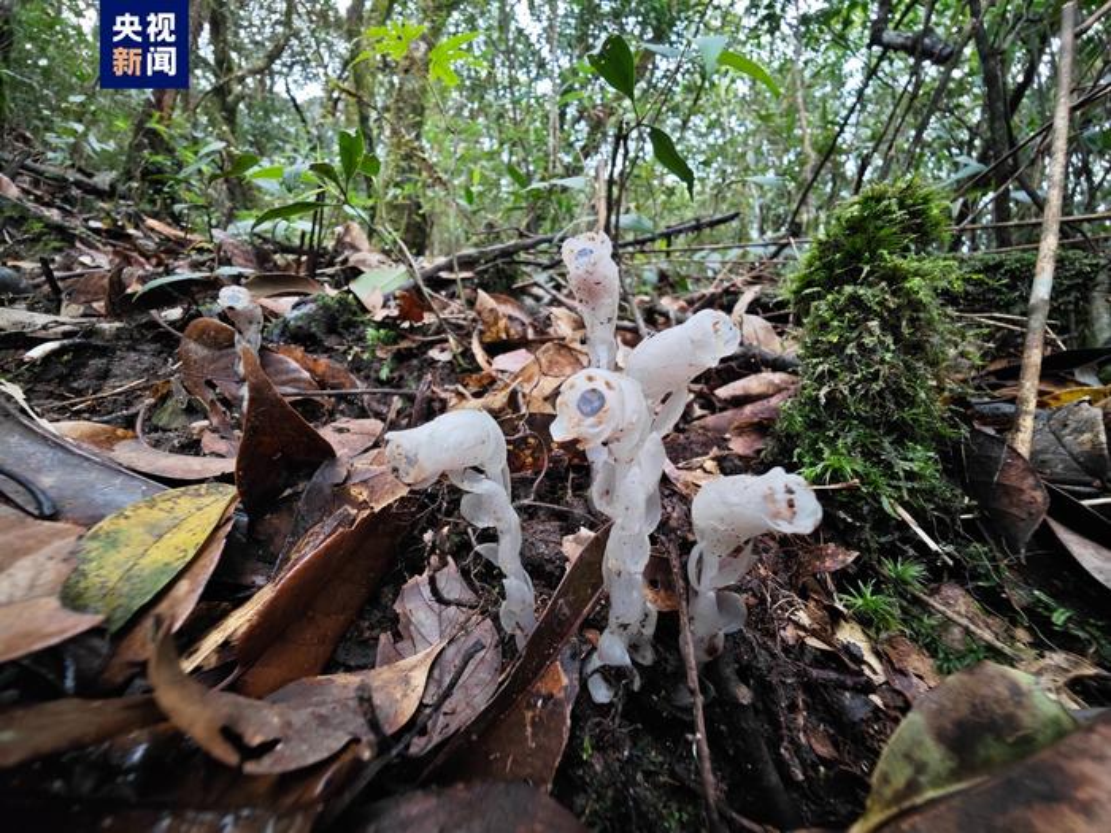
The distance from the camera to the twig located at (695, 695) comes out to 166 millimeters.
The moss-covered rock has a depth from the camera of 270 millimeters.
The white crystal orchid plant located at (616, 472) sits 181 millimeters from the camera.
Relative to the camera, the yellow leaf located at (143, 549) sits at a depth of 174 millimeters.
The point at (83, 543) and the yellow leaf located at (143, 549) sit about 14 millimeters from each other.
